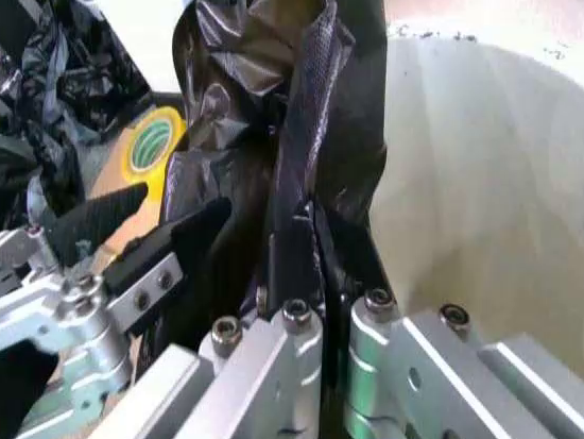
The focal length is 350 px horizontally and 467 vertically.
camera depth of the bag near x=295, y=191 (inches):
5
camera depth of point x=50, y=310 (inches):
4
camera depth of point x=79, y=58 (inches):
34
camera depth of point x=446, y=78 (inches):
10
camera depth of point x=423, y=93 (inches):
10
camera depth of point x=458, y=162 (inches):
11
